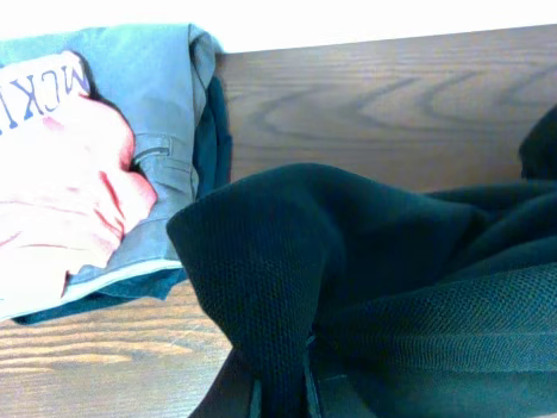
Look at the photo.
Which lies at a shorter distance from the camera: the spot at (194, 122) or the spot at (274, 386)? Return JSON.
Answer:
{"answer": "spot at (274, 386)"}
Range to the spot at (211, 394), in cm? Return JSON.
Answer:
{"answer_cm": 6.1}
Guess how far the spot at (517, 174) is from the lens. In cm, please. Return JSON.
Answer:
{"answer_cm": 43.7}
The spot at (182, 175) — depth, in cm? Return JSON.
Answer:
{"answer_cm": 34.0}
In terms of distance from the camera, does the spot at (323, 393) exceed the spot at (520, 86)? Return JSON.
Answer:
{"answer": false}
